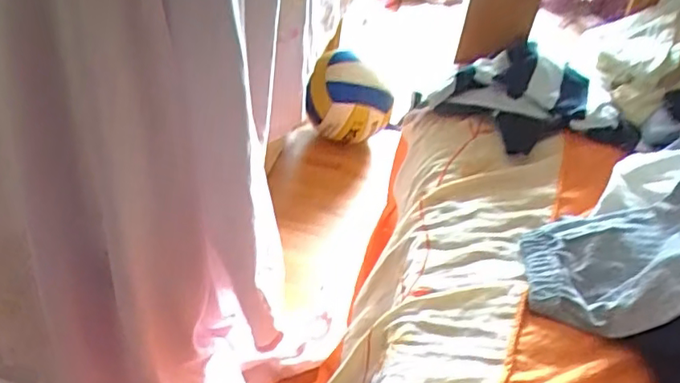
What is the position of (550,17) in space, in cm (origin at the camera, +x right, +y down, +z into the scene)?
(75.6, -62.6, 213.5)

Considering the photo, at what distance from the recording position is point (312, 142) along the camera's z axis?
4.166 feet

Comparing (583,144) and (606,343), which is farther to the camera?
(583,144)

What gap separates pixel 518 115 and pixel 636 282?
0.261 meters

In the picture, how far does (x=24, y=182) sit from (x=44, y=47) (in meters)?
0.132

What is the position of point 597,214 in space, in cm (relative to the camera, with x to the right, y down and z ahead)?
(24.2, 2.2, 55.8)

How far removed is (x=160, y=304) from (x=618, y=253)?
1.435ft

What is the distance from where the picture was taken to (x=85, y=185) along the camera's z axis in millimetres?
517

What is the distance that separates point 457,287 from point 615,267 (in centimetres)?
13.5

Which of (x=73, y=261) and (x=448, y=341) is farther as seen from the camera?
(x=73, y=261)

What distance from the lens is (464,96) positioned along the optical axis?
68.4 centimetres

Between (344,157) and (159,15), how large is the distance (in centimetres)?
79.4

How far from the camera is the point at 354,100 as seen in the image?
1.165 m

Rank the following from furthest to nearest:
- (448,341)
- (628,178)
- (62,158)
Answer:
(628,178) > (62,158) > (448,341)

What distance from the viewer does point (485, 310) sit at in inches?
18.54

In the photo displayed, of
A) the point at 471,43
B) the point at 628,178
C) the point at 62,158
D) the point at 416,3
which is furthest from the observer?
the point at 416,3

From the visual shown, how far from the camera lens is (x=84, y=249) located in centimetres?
55.5

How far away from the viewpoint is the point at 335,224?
108.0 cm

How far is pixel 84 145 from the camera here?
0.499 metres

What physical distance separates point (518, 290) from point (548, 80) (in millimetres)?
293

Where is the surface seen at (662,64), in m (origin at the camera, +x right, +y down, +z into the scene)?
(0.363, -0.142, 0.668)

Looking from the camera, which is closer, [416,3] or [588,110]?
[588,110]

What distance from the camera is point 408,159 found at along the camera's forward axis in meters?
0.708
